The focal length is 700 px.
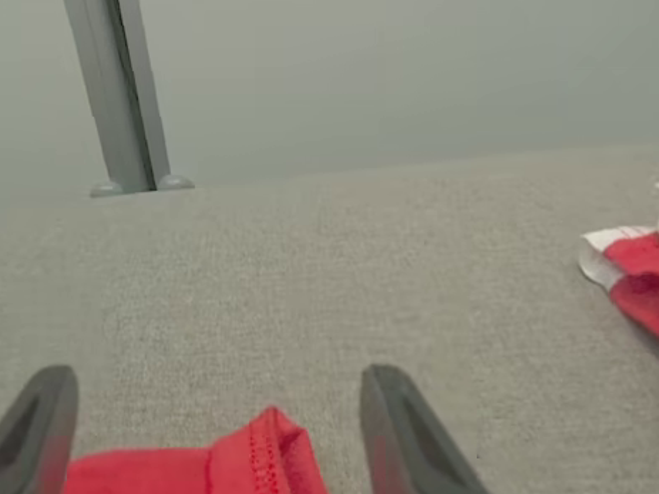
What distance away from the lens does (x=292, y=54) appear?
65.4 centimetres

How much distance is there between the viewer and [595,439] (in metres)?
0.201

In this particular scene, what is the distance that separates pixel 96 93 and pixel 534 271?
50.6 centimetres

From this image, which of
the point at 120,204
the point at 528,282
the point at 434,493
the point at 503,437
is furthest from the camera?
the point at 120,204

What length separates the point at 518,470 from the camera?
0.191m

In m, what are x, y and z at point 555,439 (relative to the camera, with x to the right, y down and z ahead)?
(0.061, 0.053, 0.201)

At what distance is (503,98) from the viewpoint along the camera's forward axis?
2.253 feet

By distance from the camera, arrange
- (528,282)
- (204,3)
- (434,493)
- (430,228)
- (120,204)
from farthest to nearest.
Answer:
(204,3)
(120,204)
(430,228)
(528,282)
(434,493)

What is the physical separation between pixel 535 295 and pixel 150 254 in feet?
0.518

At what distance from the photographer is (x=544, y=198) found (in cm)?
33.9

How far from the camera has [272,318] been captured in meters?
0.254

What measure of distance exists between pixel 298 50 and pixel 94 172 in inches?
9.11

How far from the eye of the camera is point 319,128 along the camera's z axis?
2.248 ft

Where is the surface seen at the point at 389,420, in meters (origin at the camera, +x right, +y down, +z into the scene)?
(0.008, 0.023, 0.094)

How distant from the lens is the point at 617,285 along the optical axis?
25.8cm

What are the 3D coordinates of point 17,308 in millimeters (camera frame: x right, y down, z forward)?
(-126, 24, 266)

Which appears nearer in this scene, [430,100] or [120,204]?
[120,204]

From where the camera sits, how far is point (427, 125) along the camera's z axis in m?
0.692

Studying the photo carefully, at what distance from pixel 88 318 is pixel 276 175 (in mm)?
455

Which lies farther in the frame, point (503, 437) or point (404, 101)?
point (404, 101)

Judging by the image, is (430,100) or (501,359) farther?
(430,100)

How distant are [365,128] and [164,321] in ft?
1.524

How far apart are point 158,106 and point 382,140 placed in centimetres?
21.4
